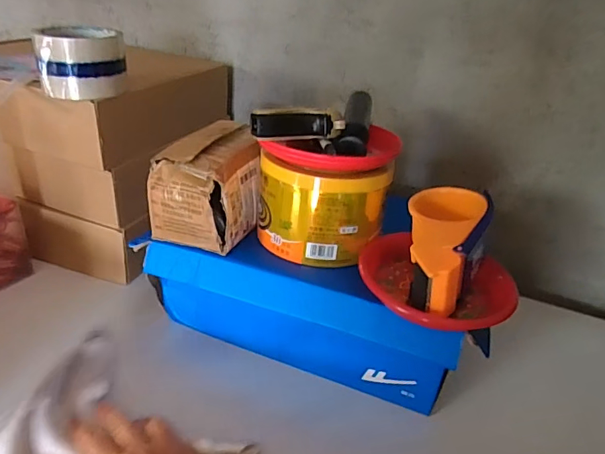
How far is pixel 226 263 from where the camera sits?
475 millimetres

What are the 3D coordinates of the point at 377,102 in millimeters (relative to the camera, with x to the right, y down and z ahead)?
(106, -176, 658)

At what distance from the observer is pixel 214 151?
0.474 metres

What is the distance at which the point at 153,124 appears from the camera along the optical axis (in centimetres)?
58.3

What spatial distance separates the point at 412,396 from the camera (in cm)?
46.8

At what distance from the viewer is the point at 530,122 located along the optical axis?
0.601m

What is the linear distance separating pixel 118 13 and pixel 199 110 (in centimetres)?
26.2

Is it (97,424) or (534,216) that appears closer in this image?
(97,424)

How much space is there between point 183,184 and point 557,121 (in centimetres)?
46.8

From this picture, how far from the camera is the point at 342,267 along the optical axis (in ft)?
1.546

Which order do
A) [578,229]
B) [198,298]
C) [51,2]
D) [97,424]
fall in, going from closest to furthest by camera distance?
[97,424] → [198,298] → [578,229] → [51,2]

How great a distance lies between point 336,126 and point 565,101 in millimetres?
336

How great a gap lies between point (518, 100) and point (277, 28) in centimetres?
34.4

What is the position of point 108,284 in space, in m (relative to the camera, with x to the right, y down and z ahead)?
(-0.250, 0.074, 0.604)

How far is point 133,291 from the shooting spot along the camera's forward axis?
1.949ft

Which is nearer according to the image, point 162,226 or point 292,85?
point 162,226

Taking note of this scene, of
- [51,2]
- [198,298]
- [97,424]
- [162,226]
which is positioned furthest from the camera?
[51,2]

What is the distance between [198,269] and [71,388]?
16.1cm

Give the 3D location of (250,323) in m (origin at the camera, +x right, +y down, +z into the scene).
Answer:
(-0.060, 0.112, 0.538)

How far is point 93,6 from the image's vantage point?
2.510 ft

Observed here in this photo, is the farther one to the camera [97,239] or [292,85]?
[292,85]

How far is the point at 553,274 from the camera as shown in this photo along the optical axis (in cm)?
67.7

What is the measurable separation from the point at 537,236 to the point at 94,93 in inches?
23.66
